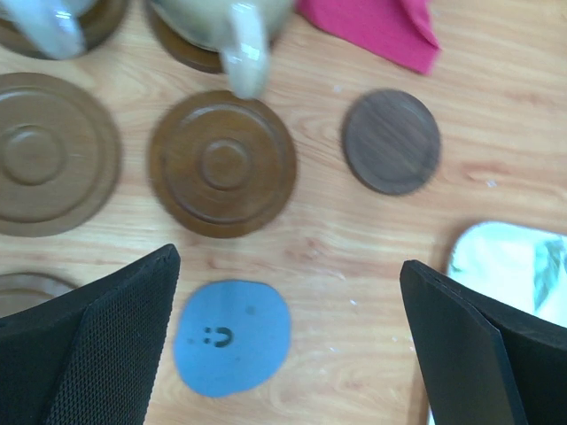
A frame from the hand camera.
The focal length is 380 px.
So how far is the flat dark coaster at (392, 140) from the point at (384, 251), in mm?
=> 93 mm
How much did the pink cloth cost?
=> Can't tell from the photo.
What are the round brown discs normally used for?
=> Resting cups on
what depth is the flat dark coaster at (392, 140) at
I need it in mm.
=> 317 mm
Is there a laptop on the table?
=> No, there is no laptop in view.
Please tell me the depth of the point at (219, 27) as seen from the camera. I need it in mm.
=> 225 mm
